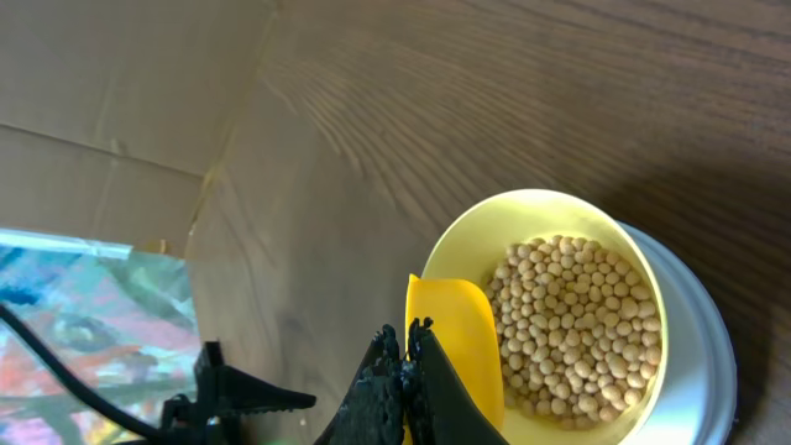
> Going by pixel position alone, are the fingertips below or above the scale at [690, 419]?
Above.
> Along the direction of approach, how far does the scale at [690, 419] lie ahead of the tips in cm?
Roughly 4.2 cm.
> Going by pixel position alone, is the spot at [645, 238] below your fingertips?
No.
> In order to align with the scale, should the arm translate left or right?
Right!
